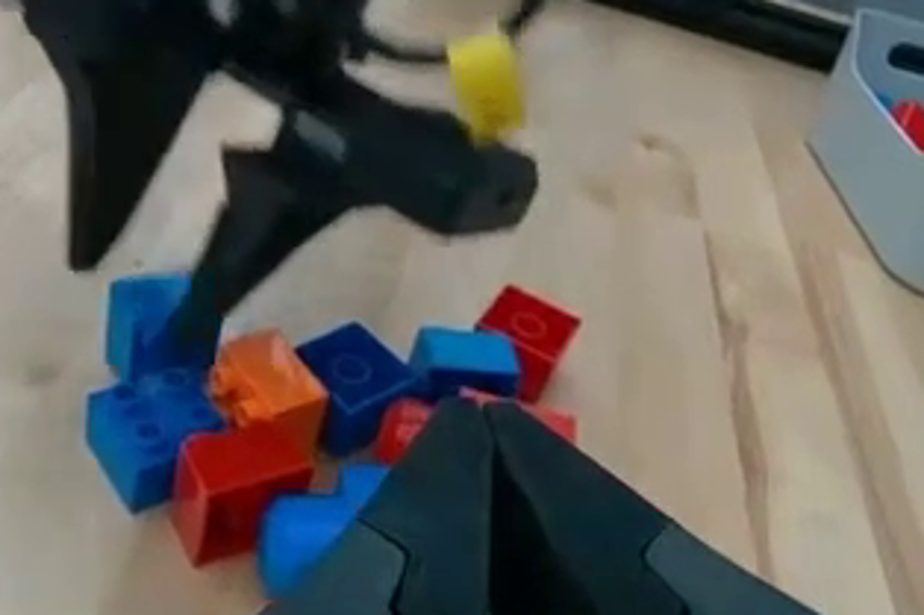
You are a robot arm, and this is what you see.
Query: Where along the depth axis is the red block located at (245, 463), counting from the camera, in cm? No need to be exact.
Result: about 25 cm
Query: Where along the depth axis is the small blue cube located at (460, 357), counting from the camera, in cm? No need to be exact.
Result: about 31 cm
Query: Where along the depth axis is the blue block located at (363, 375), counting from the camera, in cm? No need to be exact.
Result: about 30 cm
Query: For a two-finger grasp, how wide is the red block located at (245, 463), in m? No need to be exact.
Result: about 0.04 m
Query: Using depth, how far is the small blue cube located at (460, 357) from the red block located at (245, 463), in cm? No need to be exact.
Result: about 8 cm
